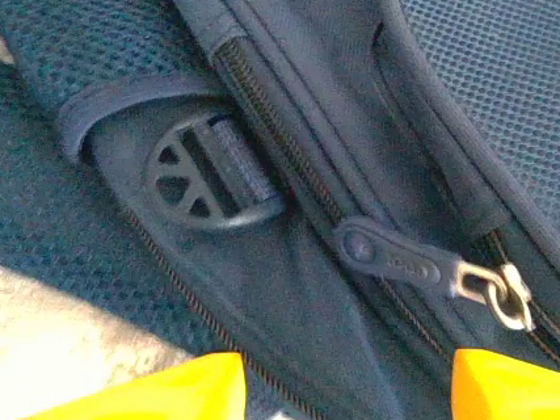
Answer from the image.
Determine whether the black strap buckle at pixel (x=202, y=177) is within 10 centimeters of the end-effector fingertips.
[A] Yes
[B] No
[A] Yes
